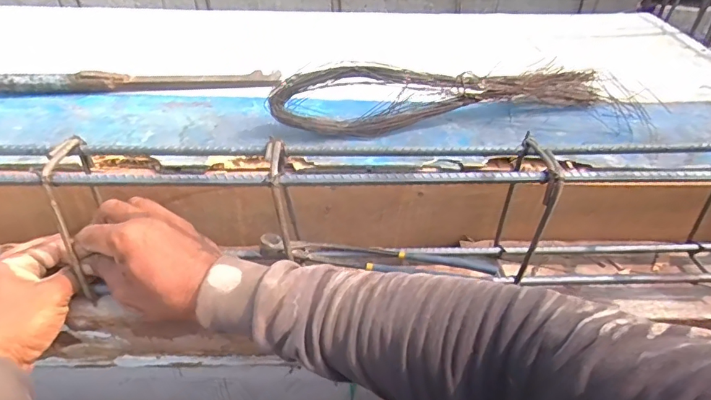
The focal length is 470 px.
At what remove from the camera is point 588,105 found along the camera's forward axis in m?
0.581

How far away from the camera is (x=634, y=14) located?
89.2cm

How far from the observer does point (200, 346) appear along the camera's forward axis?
0.480 metres

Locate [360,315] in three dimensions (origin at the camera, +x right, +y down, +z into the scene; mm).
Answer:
(4, 91, 369)

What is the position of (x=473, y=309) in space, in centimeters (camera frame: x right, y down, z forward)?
(8.7, 8.1, 34.4)

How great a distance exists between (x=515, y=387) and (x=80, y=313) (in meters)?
0.401

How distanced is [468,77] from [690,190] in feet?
0.893

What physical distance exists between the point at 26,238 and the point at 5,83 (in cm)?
19.7

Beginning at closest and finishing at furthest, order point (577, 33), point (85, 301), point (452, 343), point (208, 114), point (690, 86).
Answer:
point (452, 343), point (85, 301), point (208, 114), point (690, 86), point (577, 33)

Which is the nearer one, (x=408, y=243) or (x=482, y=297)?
(x=482, y=297)

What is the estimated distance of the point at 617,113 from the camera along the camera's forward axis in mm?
563

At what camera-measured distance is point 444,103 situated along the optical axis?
1.772 feet

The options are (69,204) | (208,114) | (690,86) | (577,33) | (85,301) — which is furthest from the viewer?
(577,33)

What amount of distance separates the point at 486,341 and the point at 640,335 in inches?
3.79

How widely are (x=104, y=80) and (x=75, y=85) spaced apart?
3.6cm

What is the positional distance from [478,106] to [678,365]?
1.293ft

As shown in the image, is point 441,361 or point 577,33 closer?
point 441,361

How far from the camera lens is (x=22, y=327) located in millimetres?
380

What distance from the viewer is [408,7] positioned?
96.9 cm

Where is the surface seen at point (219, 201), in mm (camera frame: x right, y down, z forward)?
(-150, 2, 515)

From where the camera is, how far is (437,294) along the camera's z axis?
14.11 inches

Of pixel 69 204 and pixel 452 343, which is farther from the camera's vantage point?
pixel 69 204

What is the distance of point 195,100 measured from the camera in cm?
60.0
